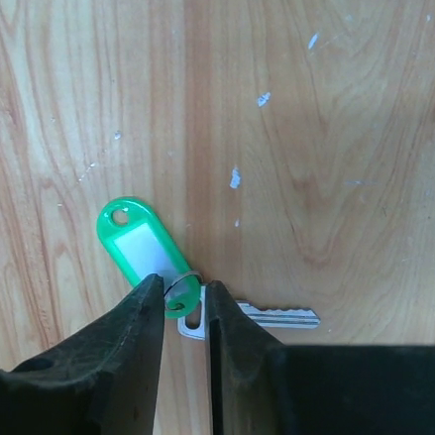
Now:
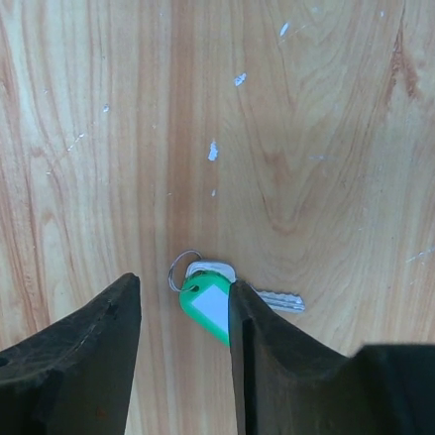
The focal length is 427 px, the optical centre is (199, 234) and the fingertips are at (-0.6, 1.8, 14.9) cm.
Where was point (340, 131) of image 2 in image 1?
[380, 152]
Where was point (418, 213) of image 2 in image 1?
out of view
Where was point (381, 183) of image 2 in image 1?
[429, 210]
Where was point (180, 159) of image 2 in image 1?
[199, 187]
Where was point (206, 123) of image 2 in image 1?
[227, 148]
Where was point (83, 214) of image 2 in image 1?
[97, 247]
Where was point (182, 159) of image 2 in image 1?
[202, 187]
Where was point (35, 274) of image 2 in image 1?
[50, 309]
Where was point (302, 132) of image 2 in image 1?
[336, 155]
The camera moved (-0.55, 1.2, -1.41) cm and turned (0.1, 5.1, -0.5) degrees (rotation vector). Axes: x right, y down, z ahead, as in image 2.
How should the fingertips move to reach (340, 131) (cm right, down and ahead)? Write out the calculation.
Same point in image 1: (380, 152)
Lens distortion: small
Without the rotation = (380, 152) rotated by (-0.1, -5.1, 0.5) degrees = (337, 157)
Parallax in y = 157 - 131 = 26 px
Pixels from centre = 157 - 234 = -77 px
Depth = (focal length * move down - pixels from centre * move ahead) / parallax = (427 * 1.2 - (-77) * (-1.41)) / 26 = (512.4 - 108.57) / 26 = 403.83 / 26 = 15.5 cm
Right of the camera = (x - centre x) * depth / focal length = (340 - 199) * 15.5 / 427 = 5.1 cm
Down from the camera = (y - centre y) * depth / focal length = (131 - 234) * 15.5 / 427 = -3.7 cm
Offset = (right, down, depth) - fingertips = (5.1, -3.7, 15.5) - (-0.6, 1.8, 14.9) = (5.7, -5.5, 0.6) cm
Between the fingers? no
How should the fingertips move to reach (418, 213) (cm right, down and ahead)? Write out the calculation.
Same point in image 1: out of view, so can't triangulate
Estimated depth: about 16.7 cm
Right of the camera = (x - centre x) * depth / focal length = (418 - 199) * 16.7 / 427 = 8.6 cm
Down from the camera = (y - centre y) * depth / focal length = (213 - 234) * 16.7 / 427 = -0.8 cm
Offset = (right, down, depth) - fingertips = (8.6, -0.8, 16.7) - (-0.6, 1.8, 14.9) = (9.2, -2.6, 1.8) cm
Between the fingers? no
